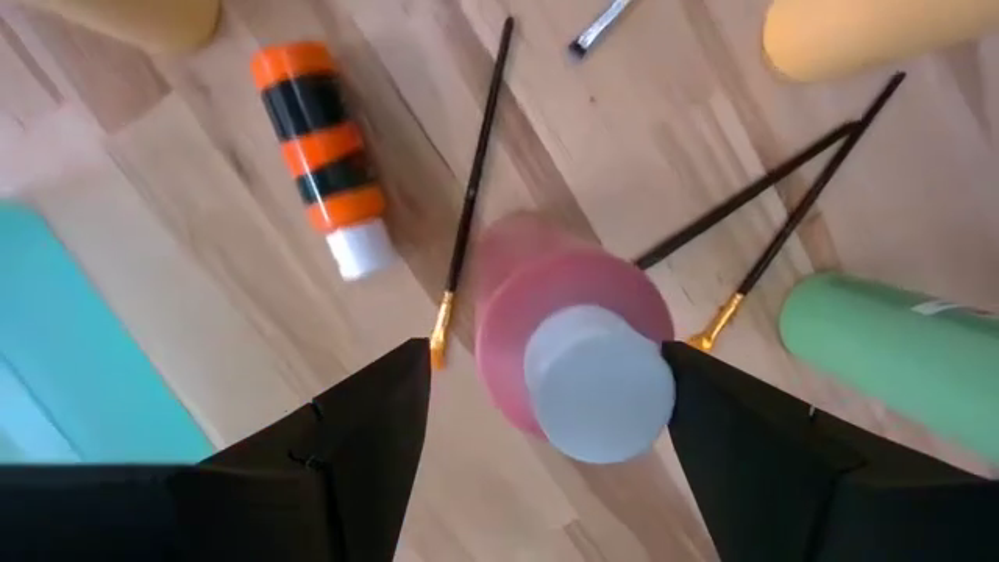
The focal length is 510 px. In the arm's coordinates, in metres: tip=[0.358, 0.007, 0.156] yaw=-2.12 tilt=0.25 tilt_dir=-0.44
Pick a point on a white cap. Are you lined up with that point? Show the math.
White cap: at (597, 383)
Going straight down, the gripper lands at: (549, 373)
Offset right in the image ≈ 0.008 m
Offset up in the image ≈ 0.002 m
Image right, in the arm's axes = (cos(yaw), sin(yaw)) = (cos(-2.12), sin(-2.12)) = (-0.522, -0.853)
Image up, in the arm's axes = (-sin(yaw), cos(yaw)) = (0.853, -0.522)
Move = offset right × image right + offset up × image up = 0.008 × (-0.522, -0.853) + 0.002 × (0.853, -0.522) = (-0.002, -0.008) m
Target = tip + move = (0.358, 0.007) + (-0.002, -0.008) = (0.356, -0.001) m
Length of the move = √((-0.002)² + (-0.008)²) = 0.008 m
Lined up (within 0.02 m)? 0.008 < 0.02, so yes
